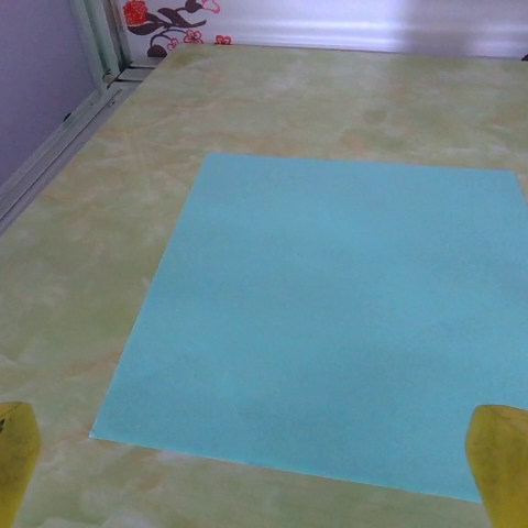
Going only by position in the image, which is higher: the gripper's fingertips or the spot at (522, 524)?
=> The gripper's fingertips.
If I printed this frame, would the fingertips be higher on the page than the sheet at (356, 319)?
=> No.
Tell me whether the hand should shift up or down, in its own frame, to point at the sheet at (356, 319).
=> Down.
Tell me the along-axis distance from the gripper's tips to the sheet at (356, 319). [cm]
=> 9.4 centimeters.
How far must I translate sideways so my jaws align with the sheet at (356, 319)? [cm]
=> Right by 4.8 centimeters.
